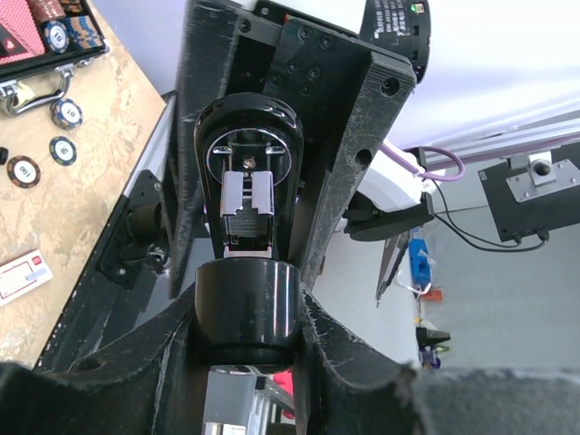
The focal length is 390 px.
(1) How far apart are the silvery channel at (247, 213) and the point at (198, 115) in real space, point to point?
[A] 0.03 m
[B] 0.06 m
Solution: [B]
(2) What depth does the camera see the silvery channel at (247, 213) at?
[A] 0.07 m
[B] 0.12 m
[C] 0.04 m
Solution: [B]
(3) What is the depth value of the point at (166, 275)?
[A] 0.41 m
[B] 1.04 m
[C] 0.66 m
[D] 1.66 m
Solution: [C]
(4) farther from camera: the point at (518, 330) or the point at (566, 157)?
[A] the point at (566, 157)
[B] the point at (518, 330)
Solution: [B]
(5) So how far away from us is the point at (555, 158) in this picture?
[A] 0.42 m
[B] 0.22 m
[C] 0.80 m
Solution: [C]
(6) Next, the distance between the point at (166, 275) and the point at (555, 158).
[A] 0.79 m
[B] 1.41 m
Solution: [A]
